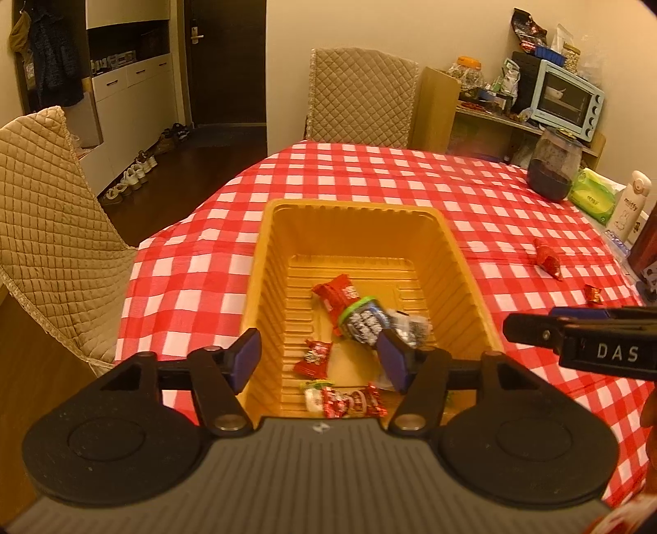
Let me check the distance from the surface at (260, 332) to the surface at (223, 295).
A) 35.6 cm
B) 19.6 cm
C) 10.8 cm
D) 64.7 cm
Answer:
C)
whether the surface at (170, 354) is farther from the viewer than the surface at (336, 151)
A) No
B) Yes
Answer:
A)
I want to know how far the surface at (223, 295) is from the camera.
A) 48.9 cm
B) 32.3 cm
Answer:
B)
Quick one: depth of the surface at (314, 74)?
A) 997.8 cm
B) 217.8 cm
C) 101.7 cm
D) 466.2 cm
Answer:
C)
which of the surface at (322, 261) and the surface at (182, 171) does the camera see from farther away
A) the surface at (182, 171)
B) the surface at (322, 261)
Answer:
A)
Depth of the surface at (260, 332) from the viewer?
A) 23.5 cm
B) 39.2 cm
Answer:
A)
